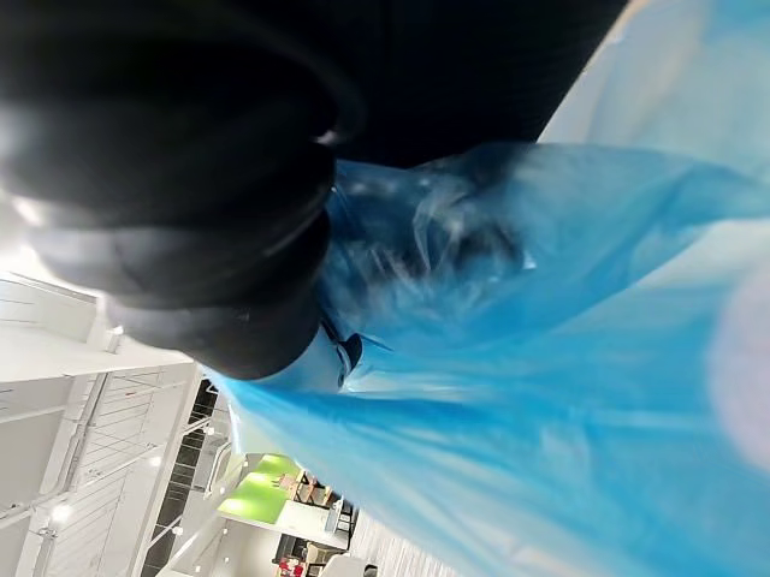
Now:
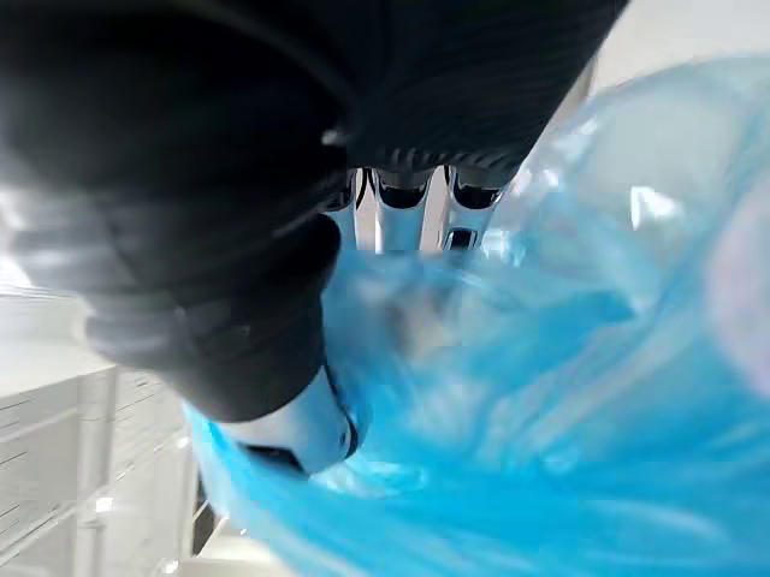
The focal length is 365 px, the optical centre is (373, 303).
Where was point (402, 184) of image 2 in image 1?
moved
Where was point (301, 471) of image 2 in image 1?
moved
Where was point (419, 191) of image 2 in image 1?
moved
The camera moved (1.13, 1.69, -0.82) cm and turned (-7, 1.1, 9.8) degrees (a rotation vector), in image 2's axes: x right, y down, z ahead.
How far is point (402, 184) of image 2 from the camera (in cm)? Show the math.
Same point in image 1: it moved, so can't triangulate
Estimated depth ≈ 10.7 cm
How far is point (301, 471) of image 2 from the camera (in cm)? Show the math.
Same point in image 1: it moved, so can't triangulate
Estimated depth ≈ 10.8 cm
